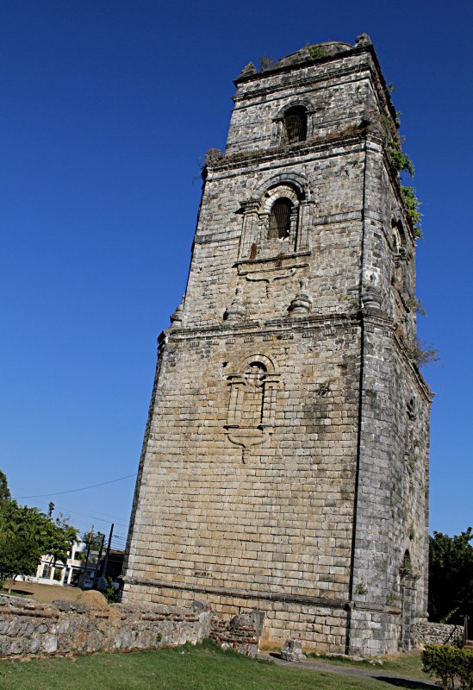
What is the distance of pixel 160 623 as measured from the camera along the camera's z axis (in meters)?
9.72

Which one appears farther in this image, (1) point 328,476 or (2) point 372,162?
(2) point 372,162

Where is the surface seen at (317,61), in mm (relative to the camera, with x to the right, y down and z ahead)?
(2676, -9351, 19750)

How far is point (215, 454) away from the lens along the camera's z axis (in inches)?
580

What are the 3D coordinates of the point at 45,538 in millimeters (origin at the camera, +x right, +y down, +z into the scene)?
(-10234, 10349, 31984)

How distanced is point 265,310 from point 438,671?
9.69 meters

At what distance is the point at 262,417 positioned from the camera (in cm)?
1466

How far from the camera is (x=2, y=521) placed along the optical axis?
99.2 feet

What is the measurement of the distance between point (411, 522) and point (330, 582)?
4.43 metres

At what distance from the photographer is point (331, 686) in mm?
8438

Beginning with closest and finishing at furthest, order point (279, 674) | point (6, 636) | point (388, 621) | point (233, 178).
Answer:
point (6, 636), point (279, 674), point (388, 621), point (233, 178)

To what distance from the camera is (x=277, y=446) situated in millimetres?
14141

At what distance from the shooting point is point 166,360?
16625mm

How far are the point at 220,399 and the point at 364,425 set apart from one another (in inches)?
151

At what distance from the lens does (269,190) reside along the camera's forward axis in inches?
718

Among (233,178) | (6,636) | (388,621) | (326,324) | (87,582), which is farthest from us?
(87,582)

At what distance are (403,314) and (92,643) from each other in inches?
528

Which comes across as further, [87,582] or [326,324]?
[87,582]

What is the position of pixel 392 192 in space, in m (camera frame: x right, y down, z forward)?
(4.85, -4.73, 18.58)

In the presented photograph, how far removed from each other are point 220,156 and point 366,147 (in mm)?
4917

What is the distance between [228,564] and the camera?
13.5 metres

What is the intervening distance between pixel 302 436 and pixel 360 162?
27.0 feet
